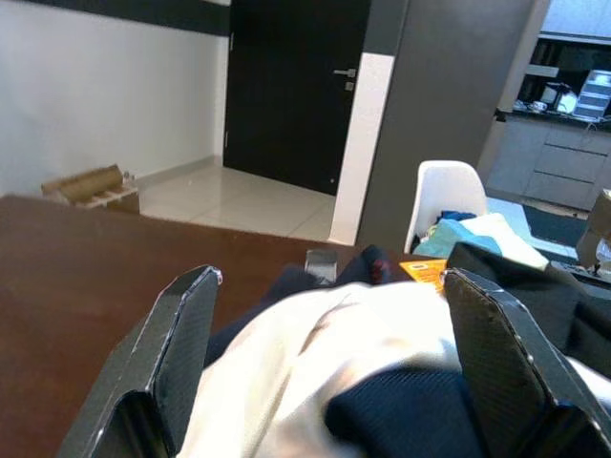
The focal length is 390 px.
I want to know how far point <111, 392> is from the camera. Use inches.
About 2.6 inches from the camera.
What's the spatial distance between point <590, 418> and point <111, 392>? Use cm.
Roughly 7.9 centimeters.
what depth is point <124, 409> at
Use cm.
Roughly 6.4 centimeters.
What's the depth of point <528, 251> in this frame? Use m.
1.017 meters from the camera.
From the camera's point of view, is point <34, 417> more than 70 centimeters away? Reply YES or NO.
NO
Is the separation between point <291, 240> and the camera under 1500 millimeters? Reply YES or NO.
YES
